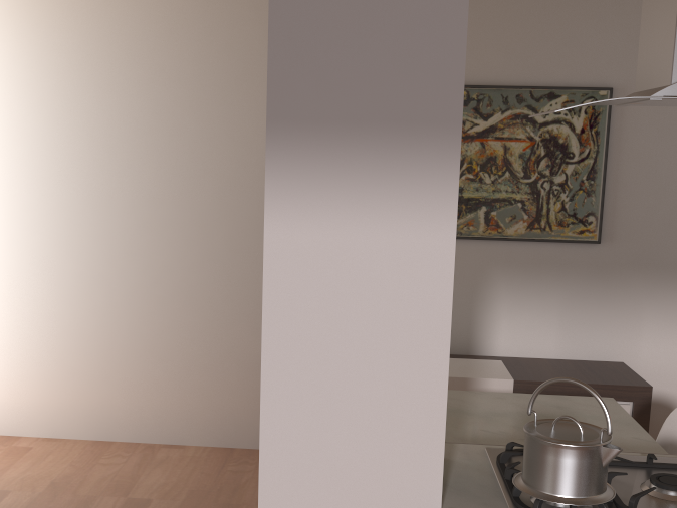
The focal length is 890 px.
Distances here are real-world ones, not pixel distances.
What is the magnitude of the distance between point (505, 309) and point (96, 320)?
2.25 meters

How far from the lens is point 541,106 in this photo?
15.4 feet

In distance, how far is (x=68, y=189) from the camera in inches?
191

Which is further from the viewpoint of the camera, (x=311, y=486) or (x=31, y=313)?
(x=31, y=313)

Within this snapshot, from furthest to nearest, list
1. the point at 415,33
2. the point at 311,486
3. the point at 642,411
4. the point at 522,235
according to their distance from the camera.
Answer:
the point at 522,235
the point at 642,411
the point at 311,486
the point at 415,33

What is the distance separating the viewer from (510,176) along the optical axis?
4747mm

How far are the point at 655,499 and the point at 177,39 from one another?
11.6 feet

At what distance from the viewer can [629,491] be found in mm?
2106

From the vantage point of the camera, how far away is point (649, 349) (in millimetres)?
4845

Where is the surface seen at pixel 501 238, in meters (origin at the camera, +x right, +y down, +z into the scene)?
(0.86, -0.08, 4.78)

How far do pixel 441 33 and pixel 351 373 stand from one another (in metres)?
0.73

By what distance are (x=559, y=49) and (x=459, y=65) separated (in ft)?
10.1

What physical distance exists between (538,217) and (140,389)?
238 centimetres

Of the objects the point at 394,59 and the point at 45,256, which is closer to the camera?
the point at 394,59

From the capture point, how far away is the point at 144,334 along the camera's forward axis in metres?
4.92

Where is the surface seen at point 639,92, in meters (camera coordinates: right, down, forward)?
(0.67, -0.36, 2.06)

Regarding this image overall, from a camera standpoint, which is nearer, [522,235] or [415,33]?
[415,33]

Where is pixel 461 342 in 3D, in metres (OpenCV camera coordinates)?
(0.67, 0.48, 4.87)

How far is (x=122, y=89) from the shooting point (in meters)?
4.77

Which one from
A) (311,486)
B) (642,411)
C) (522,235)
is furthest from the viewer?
(522,235)

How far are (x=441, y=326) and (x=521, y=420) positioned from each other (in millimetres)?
1417

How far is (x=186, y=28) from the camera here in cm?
472

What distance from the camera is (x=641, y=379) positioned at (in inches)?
175
